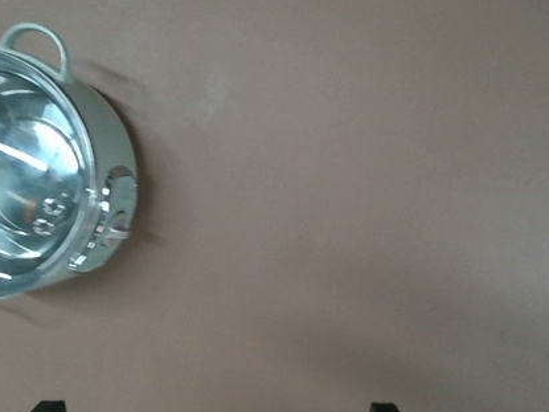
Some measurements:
1. What's the camera's distance to pixel (x=281, y=103)? Measure in centimetres. A rough figure will do.
~60 cm.
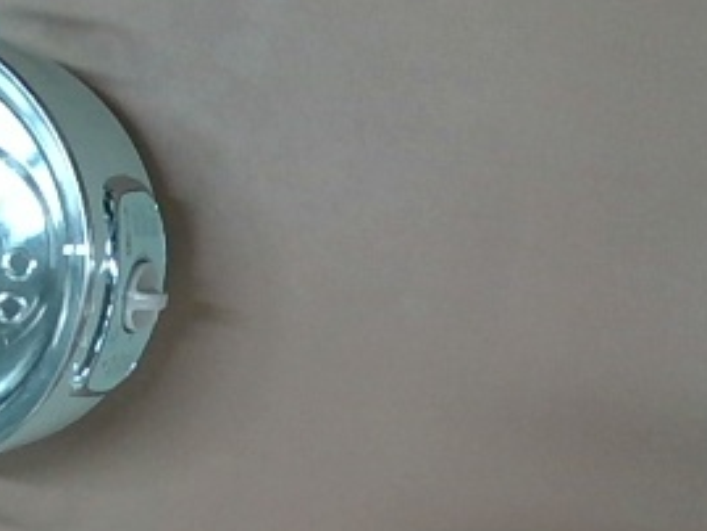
2. What's the camera's distance to pixel (x=72, y=264)? Measure in centimetres. A rough figure will do.
~53 cm.
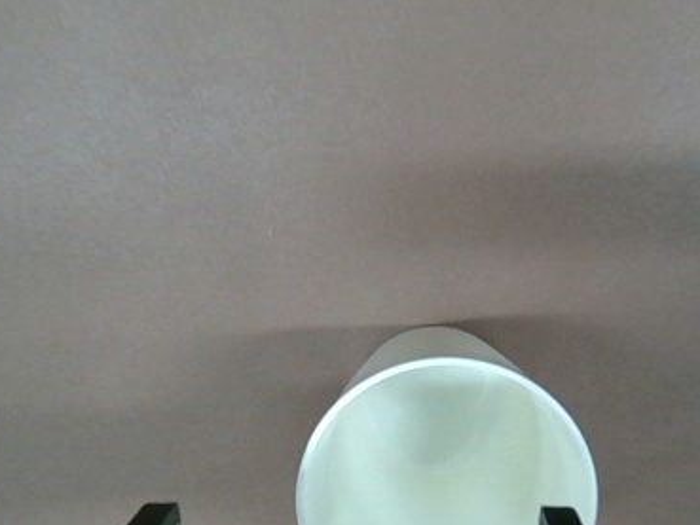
3. What's the camera's distance to pixel (x=374, y=349)? Measure in centimetres. A rough figure will do.
~27 cm.
